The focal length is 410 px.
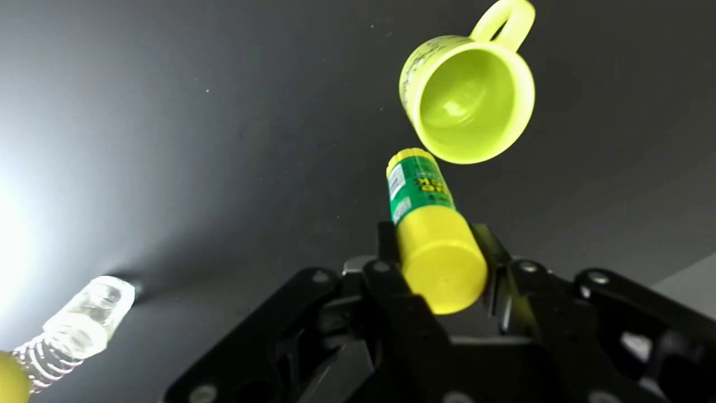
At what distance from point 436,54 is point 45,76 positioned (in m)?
0.340

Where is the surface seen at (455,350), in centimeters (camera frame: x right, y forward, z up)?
(2.0, 8.5, -3.0)

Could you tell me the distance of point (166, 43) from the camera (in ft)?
1.167

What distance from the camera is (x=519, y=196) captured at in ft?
1.438

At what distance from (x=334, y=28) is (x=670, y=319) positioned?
0.328 meters

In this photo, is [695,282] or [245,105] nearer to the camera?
[245,105]

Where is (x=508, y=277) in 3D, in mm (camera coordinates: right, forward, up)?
(46, 127, -23)

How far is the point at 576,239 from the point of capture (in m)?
0.467

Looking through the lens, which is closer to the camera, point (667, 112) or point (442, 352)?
point (442, 352)

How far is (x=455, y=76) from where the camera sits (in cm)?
36.4

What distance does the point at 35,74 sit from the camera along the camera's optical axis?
36.2 cm

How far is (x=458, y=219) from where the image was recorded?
0.505ft

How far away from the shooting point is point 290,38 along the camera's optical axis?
358 mm

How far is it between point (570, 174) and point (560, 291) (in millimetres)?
362

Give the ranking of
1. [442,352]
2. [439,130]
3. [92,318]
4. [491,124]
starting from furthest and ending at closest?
[92,318], [439,130], [491,124], [442,352]

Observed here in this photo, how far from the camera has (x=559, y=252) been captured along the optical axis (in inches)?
18.63

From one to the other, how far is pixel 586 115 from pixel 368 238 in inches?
9.84

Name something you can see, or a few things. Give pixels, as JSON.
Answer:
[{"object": "small clear holder", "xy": [92, 313]}]
